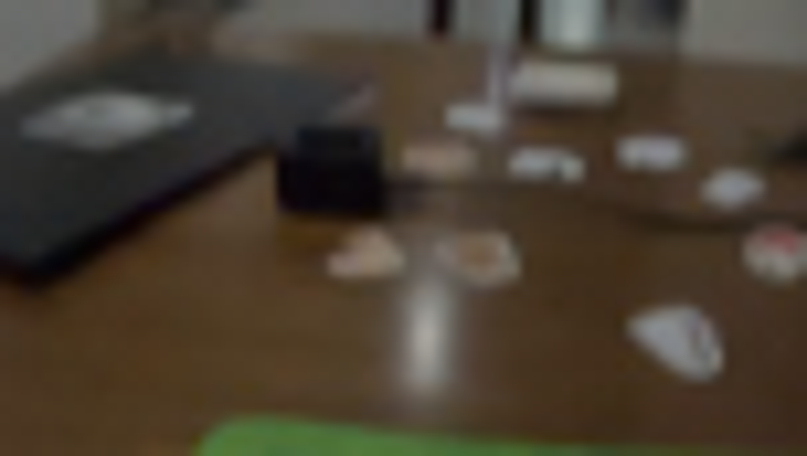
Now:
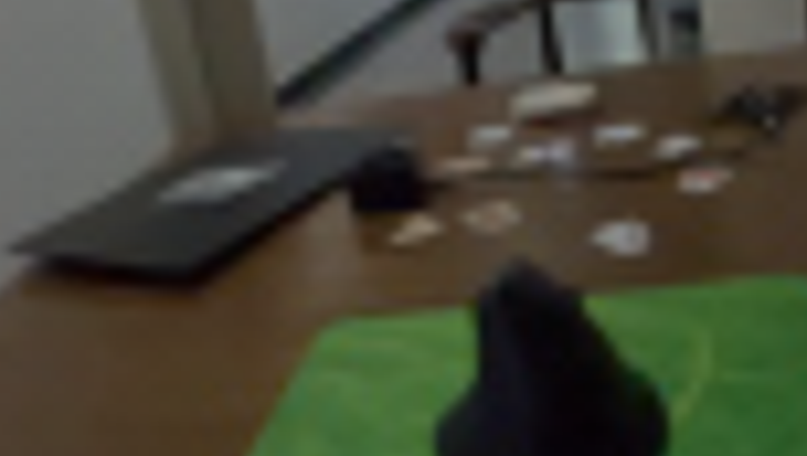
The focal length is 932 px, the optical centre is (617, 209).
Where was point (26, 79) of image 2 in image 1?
out of view
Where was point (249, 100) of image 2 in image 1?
out of view
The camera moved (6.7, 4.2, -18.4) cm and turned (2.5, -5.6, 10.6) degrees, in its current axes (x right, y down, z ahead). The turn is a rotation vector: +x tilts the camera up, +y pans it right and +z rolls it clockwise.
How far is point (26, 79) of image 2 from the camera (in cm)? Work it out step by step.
Match in image 1: out of view, so can't triangulate
Depth by eye ≈ 222.3 cm
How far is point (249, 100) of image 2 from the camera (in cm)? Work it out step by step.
Match in image 1: out of view, so can't triangulate
Depth by eye ≈ 375.8 cm
